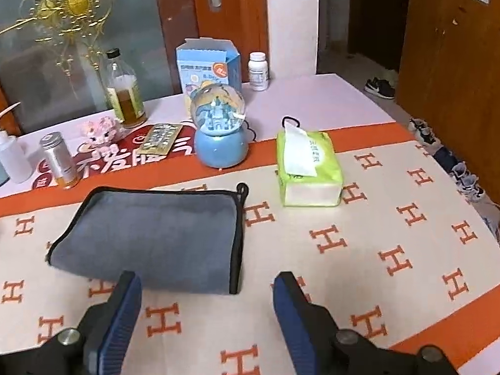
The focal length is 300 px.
- depth to the white pill bottle: 73.2 cm
- true width of the blue snow globe: 8.8 cm
- sensor-to-blue snow globe distance: 50.6 cm
